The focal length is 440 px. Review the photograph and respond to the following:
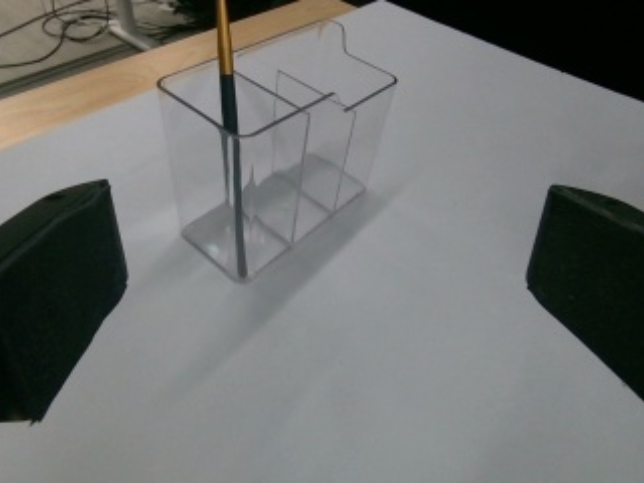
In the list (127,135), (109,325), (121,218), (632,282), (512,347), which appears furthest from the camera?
(127,135)

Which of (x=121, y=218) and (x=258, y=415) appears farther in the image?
(x=121, y=218)

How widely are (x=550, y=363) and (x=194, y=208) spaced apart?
212 millimetres

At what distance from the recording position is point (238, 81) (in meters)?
0.22

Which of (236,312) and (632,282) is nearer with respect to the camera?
(632,282)

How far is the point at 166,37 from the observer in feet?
5.99

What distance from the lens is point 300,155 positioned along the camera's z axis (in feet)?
0.71

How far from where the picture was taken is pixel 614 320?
0.252 ft

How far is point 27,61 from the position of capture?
157.5 cm

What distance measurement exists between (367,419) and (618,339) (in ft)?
0.49

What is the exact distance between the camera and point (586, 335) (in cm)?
8.3

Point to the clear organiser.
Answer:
(278, 159)

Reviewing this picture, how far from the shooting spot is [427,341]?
242mm

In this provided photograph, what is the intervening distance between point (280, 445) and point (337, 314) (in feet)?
0.25

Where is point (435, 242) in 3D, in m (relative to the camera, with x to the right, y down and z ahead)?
(0.075, 0.001, 0.294)

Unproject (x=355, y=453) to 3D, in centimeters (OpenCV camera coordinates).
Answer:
(1.5, 9.5, 19.7)

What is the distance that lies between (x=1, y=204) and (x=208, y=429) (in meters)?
0.20

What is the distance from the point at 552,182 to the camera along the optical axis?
1.175 ft
